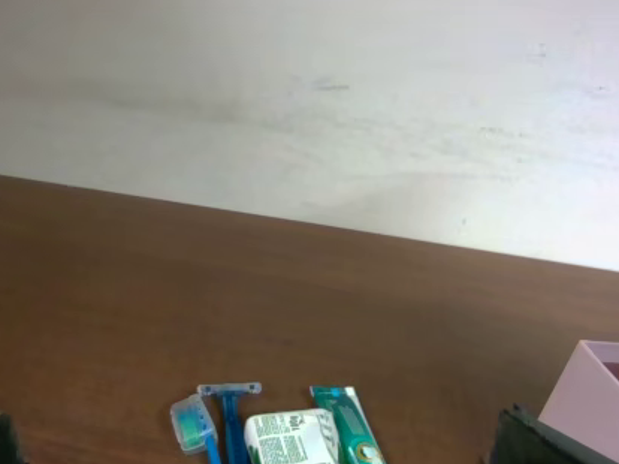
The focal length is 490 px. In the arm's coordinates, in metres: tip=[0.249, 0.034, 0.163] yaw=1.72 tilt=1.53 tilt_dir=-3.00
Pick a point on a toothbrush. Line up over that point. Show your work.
Toothbrush: pixel (193, 427)
Spot straight below the gripper: below the image
Gap right in the image ~ -0.024 m
Gap up in the image ~ 0.153 m
Image right, in the arm's axes = (cos(yaw), sin(yaw)) = (cos(1.72), sin(1.72)) = (-0.149, 0.989)
Image up, in the arm's axes = (-sin(yaw), cos(yaw)) = (-0.989, -0.149)
Move = gap right * image right + gap up * image up = -0.024 * (-0.149, 0.989) + 0.153 * (-0.989, -0.149) = (-0.148, -0.047) m
New position = tip + move = (0.249, 0.034) + (-0.148, -0.047) = (0.101, -0.013) m
Distance to move = sqrt((-0.148)**2 + (-0.047)**2) = 0.155 m
Lined up before moving (within 0.02 m)? 0.155 >= 0.02, so no
